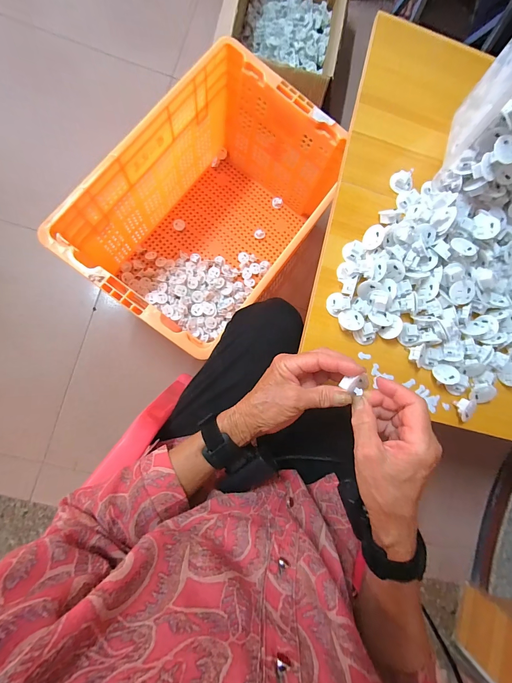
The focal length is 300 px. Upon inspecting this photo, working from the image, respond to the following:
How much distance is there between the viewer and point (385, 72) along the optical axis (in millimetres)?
445

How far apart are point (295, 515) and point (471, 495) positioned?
0.963 meters

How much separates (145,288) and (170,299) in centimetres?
8.6

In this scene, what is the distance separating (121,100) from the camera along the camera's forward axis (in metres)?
0.935

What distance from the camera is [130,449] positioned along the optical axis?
36.0cm

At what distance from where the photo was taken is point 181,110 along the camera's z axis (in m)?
0.648

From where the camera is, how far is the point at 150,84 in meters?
0.946

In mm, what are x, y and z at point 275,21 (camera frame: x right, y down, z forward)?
(63, -1025, 950)

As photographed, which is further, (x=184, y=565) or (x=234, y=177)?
(x=234, y=177)

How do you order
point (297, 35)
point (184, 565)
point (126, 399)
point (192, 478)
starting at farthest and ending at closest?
1. point (297, 35)
2. point (126, 399)
3. point (192, 478)
4. point (184, 565)

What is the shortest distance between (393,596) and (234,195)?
963 mm

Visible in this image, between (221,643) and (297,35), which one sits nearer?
(221,643)

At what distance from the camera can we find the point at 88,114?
0.925 metres

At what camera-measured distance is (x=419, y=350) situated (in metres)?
0.388

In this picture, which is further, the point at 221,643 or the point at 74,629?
the point at 221,643

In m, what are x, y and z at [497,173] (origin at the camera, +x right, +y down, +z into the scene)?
(0.306, -0.213, 0.377)

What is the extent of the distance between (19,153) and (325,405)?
1.136m

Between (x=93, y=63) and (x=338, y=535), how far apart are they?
136.2 cm

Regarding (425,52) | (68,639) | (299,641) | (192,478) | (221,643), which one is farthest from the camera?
(425,52)

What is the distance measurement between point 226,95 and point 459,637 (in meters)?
1.626

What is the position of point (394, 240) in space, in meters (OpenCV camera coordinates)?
(0.188, -0.137, 0.402)

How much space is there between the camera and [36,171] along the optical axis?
35.18 inches

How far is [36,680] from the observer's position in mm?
142
